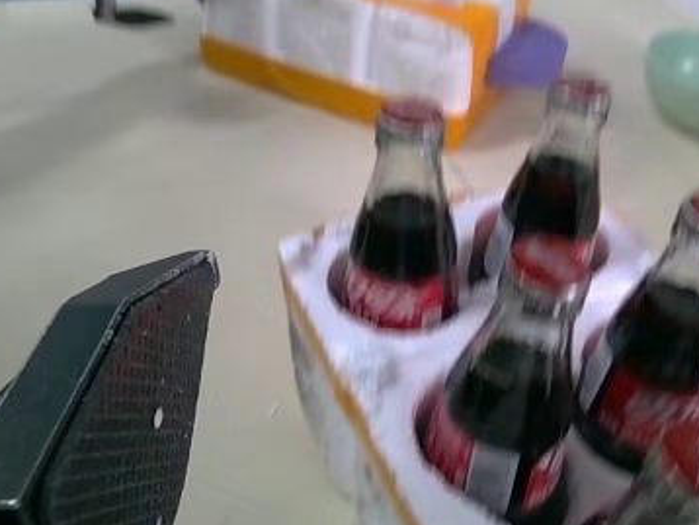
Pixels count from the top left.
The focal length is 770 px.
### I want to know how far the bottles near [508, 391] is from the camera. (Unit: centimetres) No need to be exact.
~25 cm.

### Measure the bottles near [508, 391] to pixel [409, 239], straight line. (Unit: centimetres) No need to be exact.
~8 cm.

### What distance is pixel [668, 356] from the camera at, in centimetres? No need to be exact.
~28 cm.

